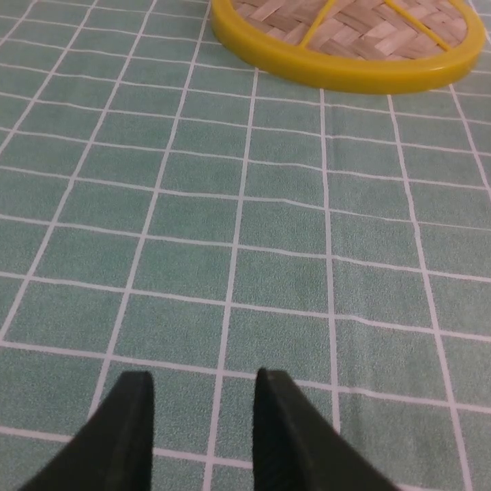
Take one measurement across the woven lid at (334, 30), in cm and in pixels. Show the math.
True size ≈ 16.4 cm
Opposite edges: (260, 30), (466, 30)
Apparent size = 466 - 260 = 206 px
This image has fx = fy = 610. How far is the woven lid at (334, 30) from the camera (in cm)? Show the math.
Depth = focal length * true size / apparent size = 610 * 16.4 / 206 = 48.6 cm
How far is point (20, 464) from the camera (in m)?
0.223
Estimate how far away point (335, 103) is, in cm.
42.4
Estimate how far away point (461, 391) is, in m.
0.256
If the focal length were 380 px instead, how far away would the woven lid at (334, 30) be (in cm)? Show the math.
Depth = focal length * true size / apparent size = 380 * 16.4 / 206 = 30.3 cm
